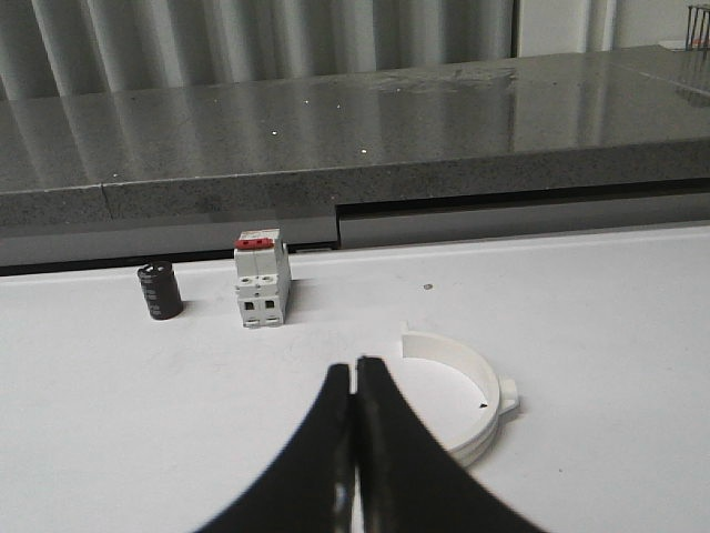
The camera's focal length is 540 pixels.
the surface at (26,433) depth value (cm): 38.1
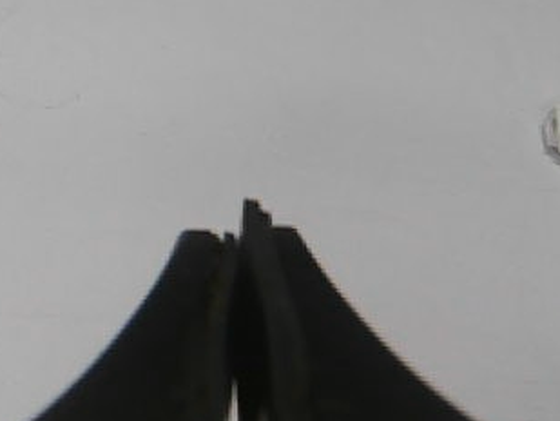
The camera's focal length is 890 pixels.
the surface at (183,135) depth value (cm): 38.5
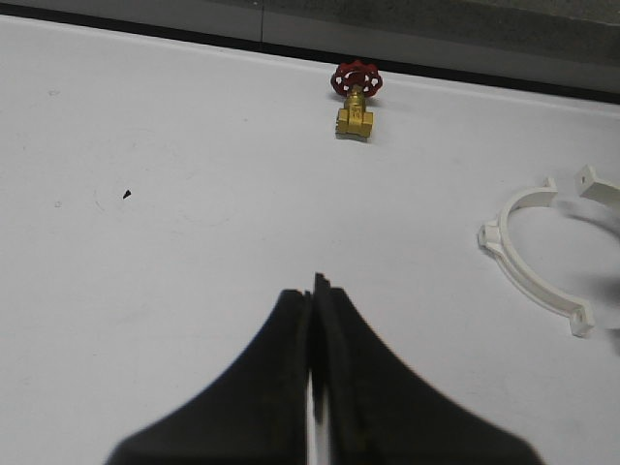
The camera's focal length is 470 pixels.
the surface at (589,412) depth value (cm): 32.6
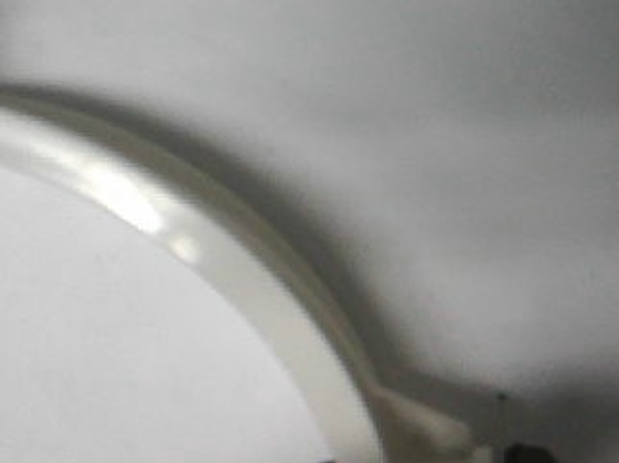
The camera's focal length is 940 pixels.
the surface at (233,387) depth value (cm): 13.2
